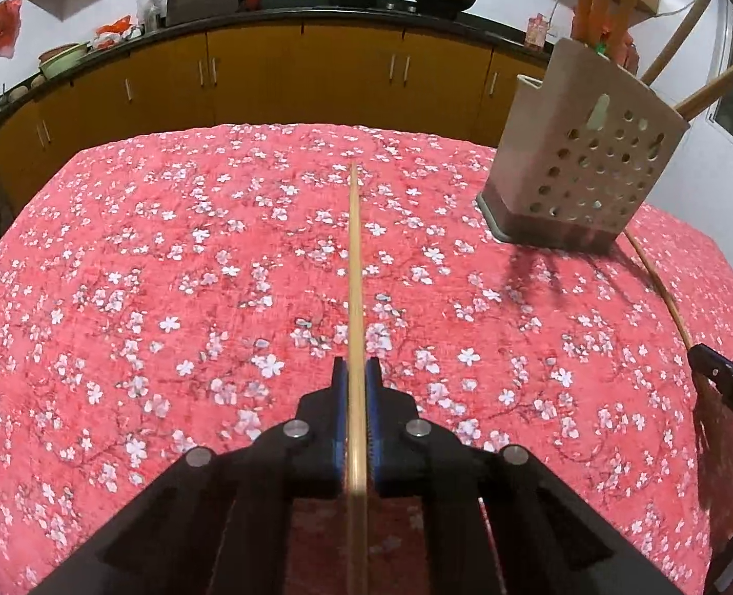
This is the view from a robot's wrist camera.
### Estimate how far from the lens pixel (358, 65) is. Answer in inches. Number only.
37.9

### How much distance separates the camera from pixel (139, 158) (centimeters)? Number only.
22.9

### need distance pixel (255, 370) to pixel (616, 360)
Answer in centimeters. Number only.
20.4

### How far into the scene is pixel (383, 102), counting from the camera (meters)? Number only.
1.100

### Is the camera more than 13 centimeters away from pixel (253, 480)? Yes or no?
No.

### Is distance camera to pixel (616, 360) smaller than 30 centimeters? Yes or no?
Yes.

